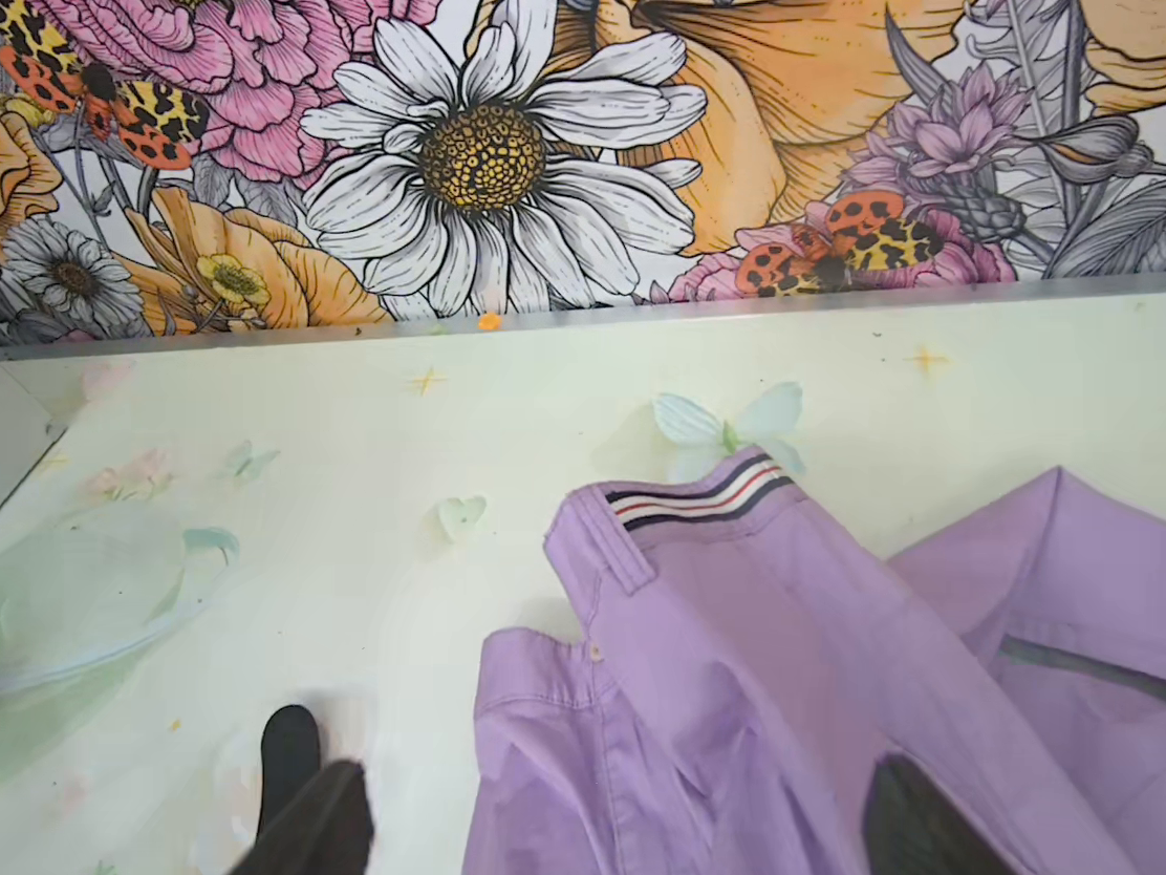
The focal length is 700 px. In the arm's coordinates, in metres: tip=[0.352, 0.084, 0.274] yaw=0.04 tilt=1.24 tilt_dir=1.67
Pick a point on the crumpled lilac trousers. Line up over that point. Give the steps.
Crumpled lilac trousers: pixel (882, 662)
Spot straight below the gripper: below the image
Gap right in the image ≈ 0.070 m
Gap up in the image ≈ 0.088 m
Image right, in the arm's axes = (cos(yaw), sin(yaw)) = (cos(0.04), sin(0.04)) = (0.999, 0.040)
Image up, in the arm's axes = (-sin(yaw), cos(yaw)) = (-0.040, 0.999)
Move = gap right × image right + gap up × image up = 0.070 × (0.999, 0.040) + 0.088 × (-0.040, 0.999) = (0.066, 0.091) m
New position = tip + move = (0.352, 0.084) + (0.066, 0.091) = (0.418, 0.175) m
Distance to move = √(0.066² + 0.091²) = 0.112 m
Lined up before the move (within 0.02 m)? 0.112 ≥ 0.02, so no
